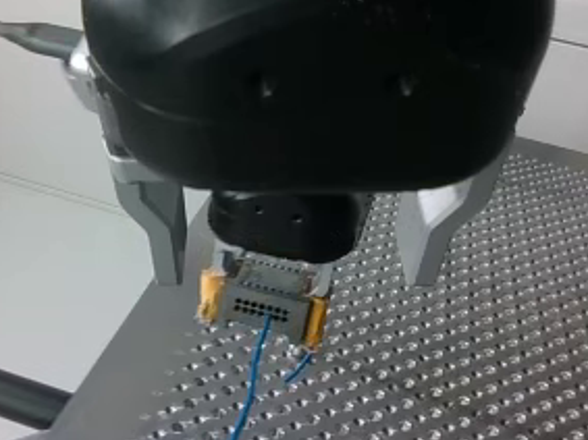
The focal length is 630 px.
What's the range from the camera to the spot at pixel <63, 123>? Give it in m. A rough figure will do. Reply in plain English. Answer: I'd estimate 1.6 m.
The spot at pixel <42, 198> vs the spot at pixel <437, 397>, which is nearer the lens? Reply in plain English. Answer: The spot at pixel <437, 397>, I think.
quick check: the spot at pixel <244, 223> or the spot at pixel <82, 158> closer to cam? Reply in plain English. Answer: The spot at pixel <244, 223>, it seems.
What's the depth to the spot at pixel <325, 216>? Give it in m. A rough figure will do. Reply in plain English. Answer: About 0.3 m.
